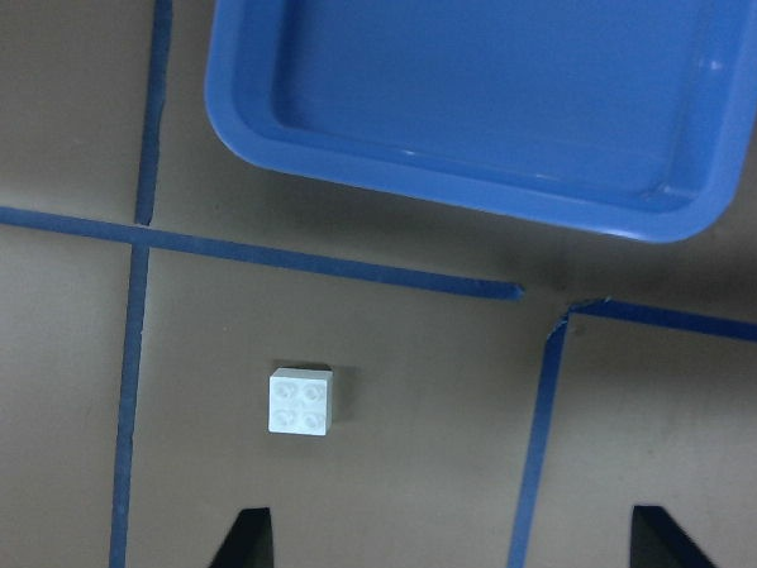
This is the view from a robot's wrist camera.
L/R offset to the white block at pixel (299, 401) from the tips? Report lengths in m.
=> 0.074 meters left.
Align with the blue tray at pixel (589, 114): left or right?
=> right
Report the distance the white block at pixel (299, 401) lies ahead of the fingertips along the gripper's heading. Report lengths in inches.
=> Estimated 6.7 inches.
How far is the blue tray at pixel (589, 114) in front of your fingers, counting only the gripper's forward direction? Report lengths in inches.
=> It's 6.5 inches.
